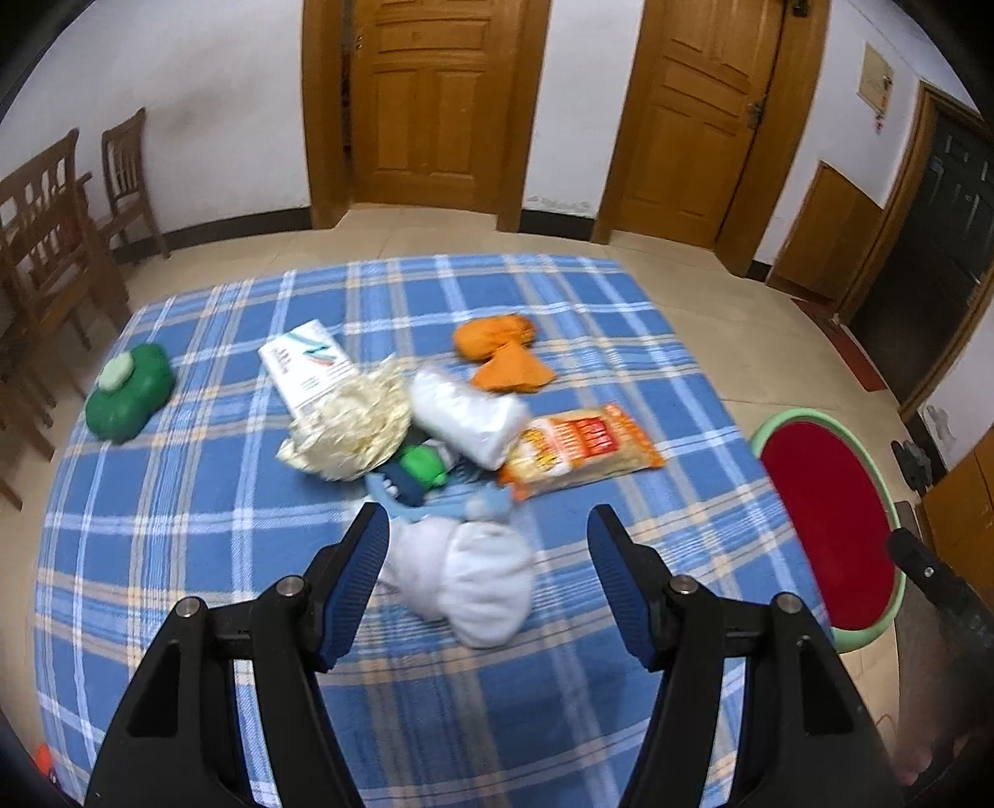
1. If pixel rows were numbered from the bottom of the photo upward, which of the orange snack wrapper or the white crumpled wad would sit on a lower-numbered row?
the white crumpled wad
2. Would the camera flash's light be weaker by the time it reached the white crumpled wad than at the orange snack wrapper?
no
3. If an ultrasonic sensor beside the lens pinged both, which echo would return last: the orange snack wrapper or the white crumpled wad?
the orange snack wrapper
